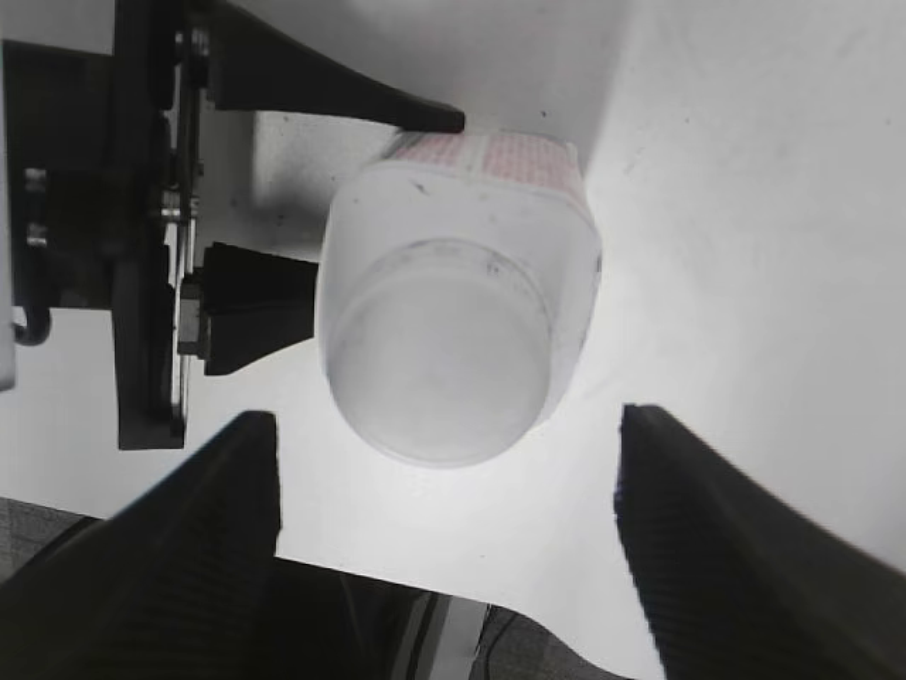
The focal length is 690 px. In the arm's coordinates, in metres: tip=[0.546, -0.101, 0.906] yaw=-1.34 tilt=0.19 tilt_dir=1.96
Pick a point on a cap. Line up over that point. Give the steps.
Cap: pixel (435, 353)
Where the gripper would land: (451, 453)
Offset right in the image ≈ -0.003 m
Offset up in the image ≈ 0.019 m
Image right, in the arm's axes = (cos(yaw), sin(yaw)) = (cos(-1.34), sin(-1.34)) = (0.229, -0.973)
Image up, in the arm's axes = (-sin(yaw), cos(yaw)) = (0.973, 0.229)
Move = offset right × image right + offset up × image up = -0.003 × (0.229, -0.973) + 0.019 × (0.973, 0.229) = (0.018, 0.007) m
Goal = tip + move = (0.546, -0.101) + (0.018, 0.007) = (0.564, -0.094) m
Length of the move = √(0.018² + 0.007²) = 0.019 m
Lined up already (within 0.02 m)? 0.019 < 0.02, so yes
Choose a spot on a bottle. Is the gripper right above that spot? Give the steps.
Bottle: pixel (568, 255)
Where the gripper would land: (451, 453)
Offset right in the image ≈ 0.018 m
Offset up in the image ≈ 0.028 m
Image right, in the arm's axes = (cos(yaw), sin(yaw)) = (cos(-1.34), sin(-1.34)) = (0.229, -0.973)
Image up, in the arm's axes = (-sin(yaw), cos(yaw)) = (0.973, 0.229)
Move = offset right × image right + offset up × image up = 0.018 × (0.229, -0.973) + 0.028 × (0.973, 0.229) = (0.031, -0.011) m
Goal = tip + move = (0.546, -0.101) + (0.031, -0.011) = (0.577, -0.112) m
Length of the move = √(0.031² + (-0.011)²) = 0.033 m
Lined up (within 0.02 m)? 0.033 ≥ 0.02, so no
